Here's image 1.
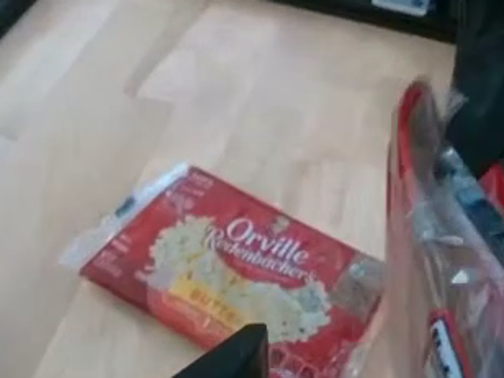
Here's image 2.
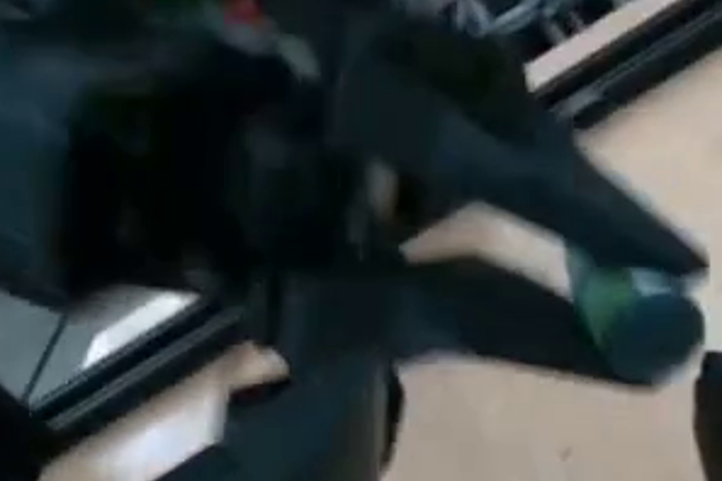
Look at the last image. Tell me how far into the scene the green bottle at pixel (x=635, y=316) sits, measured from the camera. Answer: Approximately 14.1 cm
